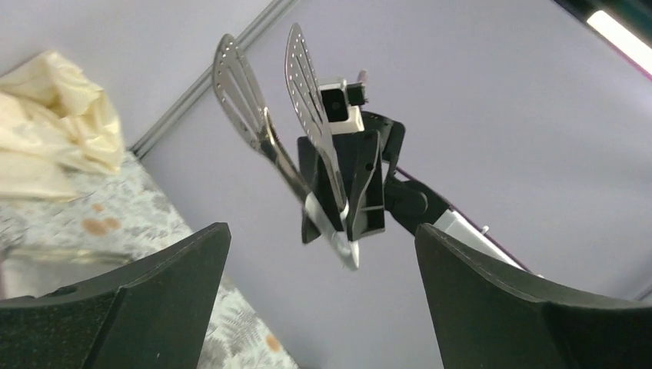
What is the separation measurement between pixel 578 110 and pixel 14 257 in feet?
3.18

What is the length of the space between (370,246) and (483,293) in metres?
0.69

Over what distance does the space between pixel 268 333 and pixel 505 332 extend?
2.429 ft

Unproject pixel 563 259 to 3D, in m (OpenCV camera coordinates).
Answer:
(0.484, 0.146, 0.670)

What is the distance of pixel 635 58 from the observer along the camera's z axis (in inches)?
25.57

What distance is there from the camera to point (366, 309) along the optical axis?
75.9 centimetres

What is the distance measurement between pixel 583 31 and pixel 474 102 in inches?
9.87

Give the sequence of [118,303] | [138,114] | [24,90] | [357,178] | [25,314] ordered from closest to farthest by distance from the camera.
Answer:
[25,314] < [118,303] < [357,178] < [24,90] < [138,114]

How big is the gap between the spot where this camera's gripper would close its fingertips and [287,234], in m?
0.67

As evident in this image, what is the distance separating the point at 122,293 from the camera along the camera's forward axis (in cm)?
7.3

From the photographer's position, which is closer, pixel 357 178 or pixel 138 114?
pixel 357 178

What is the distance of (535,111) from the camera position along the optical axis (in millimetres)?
687

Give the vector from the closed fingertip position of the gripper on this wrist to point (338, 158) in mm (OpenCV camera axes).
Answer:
(14, -50, 197)

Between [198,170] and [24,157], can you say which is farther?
[198,170]

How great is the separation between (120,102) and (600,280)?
1080mm

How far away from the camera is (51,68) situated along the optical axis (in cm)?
53.6

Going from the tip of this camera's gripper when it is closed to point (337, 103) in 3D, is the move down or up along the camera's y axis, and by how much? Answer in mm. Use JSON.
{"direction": "up", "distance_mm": 107}

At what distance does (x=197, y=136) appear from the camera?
86.8cm

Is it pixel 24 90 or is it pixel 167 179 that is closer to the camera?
pixel 24 90

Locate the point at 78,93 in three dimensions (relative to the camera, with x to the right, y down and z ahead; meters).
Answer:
(-0.441, -0.168, 0.577)

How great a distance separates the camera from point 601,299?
6.8 centimetres

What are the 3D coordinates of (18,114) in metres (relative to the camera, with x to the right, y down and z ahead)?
(-0.485, -0.115, 0.513)

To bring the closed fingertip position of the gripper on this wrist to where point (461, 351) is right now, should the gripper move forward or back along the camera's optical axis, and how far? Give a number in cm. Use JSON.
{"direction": "back", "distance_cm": 4.9}

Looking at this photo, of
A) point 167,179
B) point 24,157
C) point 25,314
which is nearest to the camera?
point 25,314

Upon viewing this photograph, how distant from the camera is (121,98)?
723 millimetres

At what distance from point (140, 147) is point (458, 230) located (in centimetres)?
82.9

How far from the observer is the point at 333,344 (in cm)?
76.8
